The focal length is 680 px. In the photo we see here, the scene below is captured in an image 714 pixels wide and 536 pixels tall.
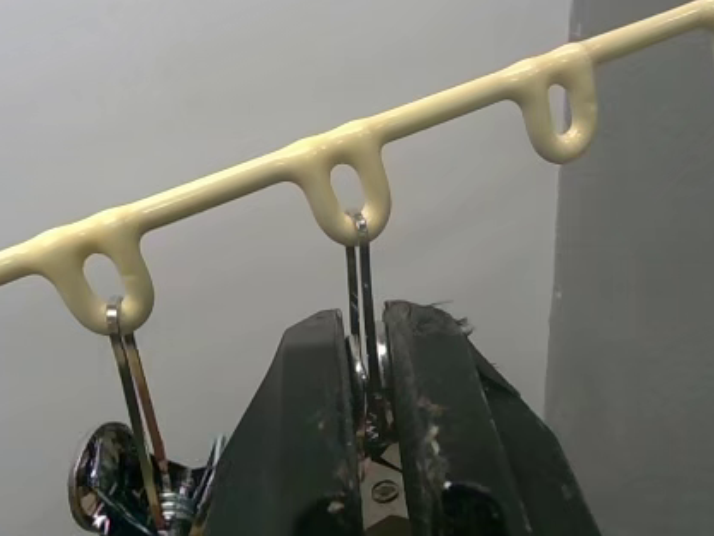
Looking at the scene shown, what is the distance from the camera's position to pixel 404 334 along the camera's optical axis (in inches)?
3.55

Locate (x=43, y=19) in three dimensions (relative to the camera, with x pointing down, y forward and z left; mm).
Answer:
(-251, 665, 316)

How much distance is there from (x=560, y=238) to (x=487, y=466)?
97.4cm

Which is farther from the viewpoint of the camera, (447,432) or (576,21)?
(576,21)

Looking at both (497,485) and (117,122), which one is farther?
(117,122)

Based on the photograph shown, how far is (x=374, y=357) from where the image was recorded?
100mm

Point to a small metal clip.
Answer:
[362, 321]

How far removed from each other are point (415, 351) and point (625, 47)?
8.8 centimetres

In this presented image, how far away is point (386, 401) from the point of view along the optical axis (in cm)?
9.2

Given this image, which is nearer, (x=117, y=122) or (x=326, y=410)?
(x=326, y=410)

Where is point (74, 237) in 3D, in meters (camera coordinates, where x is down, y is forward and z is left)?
(-0.005, 0.108, 0.046)

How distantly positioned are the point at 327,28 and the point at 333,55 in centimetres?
3.1

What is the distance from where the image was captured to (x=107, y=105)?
2.347 feet

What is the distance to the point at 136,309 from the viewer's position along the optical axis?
0.11 meters

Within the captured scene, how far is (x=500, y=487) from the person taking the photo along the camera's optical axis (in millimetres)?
65

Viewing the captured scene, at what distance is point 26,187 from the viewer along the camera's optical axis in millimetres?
712

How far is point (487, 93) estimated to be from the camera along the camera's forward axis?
129mm

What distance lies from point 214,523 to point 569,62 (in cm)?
10.8
